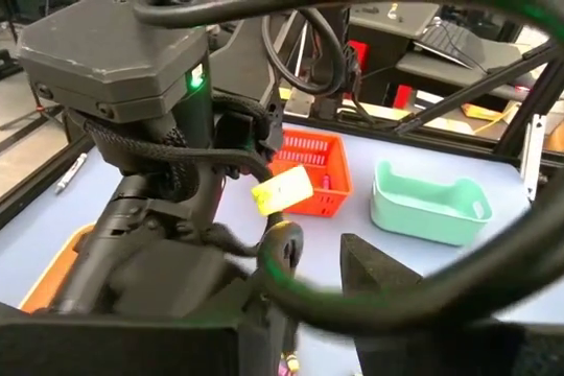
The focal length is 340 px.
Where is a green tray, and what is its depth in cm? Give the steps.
Position in the image: (441, 213)
Endpoints: (373, 193), (490, 218)
Apparent span = √((490 - 373)² + (218 - 193)²) = 120 px
Physical span ≈ 15.2 cm
Distance = focal length × physical span / apparent span = 340 × 15.2 / 120 = 43.1 cm
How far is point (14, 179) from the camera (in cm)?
166.7
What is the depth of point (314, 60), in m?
0.56
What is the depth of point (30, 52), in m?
0.12
